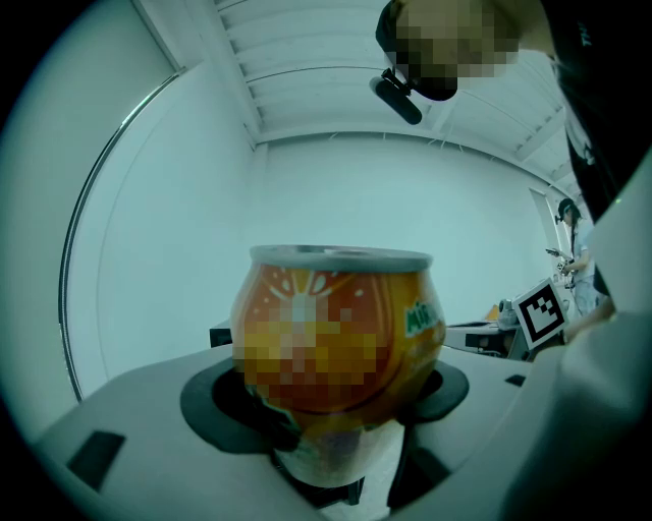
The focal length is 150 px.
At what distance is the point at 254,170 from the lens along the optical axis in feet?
4.28

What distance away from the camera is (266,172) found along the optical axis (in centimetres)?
134.4

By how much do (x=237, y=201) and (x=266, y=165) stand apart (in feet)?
1.81

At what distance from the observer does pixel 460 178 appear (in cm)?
129.5

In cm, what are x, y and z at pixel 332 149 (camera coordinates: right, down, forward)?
(5.9, -114.5, 137.3)

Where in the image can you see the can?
(336,357)

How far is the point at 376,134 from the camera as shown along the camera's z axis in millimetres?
1392

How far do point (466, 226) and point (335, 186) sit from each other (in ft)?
4.44

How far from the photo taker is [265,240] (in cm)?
122.3

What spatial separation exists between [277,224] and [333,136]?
3.783 feet

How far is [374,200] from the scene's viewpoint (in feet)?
4.17

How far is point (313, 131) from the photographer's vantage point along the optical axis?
1312mm

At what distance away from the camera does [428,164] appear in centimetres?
132.4

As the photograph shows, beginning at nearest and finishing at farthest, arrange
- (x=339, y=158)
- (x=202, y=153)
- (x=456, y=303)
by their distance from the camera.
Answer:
(x=202, y=153) < (x=456, y=303) < (x=339, y=158)

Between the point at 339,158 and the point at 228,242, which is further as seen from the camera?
the point at 339,158

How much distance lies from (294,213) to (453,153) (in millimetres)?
2076

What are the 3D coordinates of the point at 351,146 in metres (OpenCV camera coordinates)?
(0.261, -1.196, 1.373)

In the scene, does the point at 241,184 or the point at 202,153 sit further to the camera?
the point at 241,184
